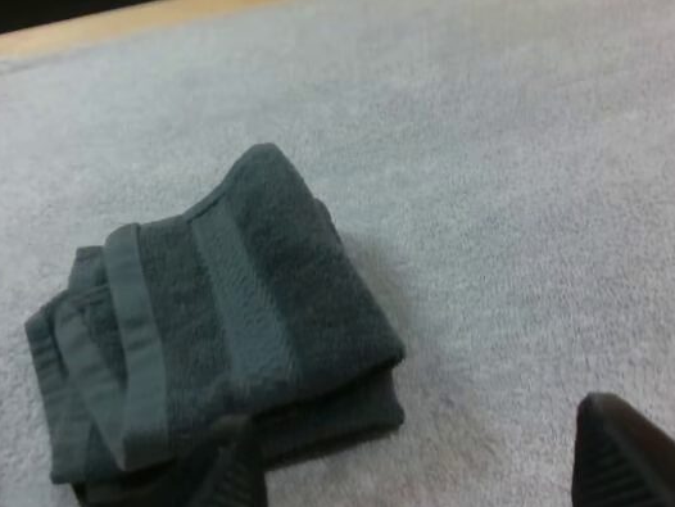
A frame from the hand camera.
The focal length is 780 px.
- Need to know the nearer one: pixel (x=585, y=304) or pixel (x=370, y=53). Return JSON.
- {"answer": "pixel (x=585, y=304)"}
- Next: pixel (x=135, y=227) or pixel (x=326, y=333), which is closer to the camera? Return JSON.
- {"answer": "pixel (x=326, y=333)"}
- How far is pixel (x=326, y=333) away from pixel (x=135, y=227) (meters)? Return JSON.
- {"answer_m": 0.137}
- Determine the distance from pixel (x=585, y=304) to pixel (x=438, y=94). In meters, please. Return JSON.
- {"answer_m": 0.200}
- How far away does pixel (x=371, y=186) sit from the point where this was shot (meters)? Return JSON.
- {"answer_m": 0.465}
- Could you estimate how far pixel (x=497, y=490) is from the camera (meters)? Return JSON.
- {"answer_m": 0.317}
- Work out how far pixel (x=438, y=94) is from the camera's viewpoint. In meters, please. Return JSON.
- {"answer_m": 0.521}
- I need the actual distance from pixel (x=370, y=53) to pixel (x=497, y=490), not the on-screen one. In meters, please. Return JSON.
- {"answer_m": 0.350}
